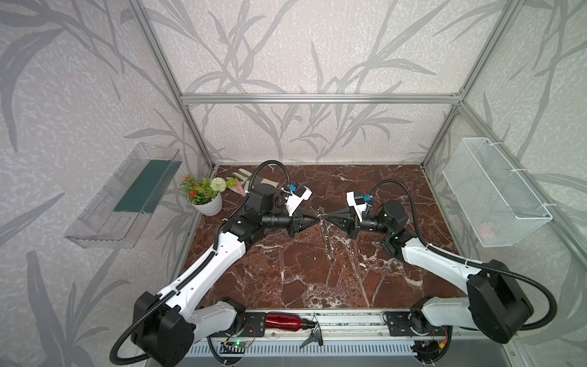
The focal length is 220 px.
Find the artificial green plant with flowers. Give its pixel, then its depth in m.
(201, 190), 0.884 m
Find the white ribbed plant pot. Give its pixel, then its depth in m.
(212, 208), 0.978 m
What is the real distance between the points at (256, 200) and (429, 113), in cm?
93.5
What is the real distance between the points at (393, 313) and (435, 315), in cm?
19.3
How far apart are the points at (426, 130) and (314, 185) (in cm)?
62.4
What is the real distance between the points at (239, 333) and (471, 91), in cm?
126.2
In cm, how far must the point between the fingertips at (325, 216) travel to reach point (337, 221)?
4.2
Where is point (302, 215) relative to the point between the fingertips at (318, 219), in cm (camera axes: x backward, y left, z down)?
4.6, 4.7, -2.0
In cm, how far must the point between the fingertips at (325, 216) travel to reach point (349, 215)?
7.8
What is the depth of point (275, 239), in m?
0.958
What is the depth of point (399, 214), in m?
0.606
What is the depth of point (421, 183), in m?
1.159
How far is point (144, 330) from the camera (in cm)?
40.2
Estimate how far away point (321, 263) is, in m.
0.891
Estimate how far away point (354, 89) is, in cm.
96.8
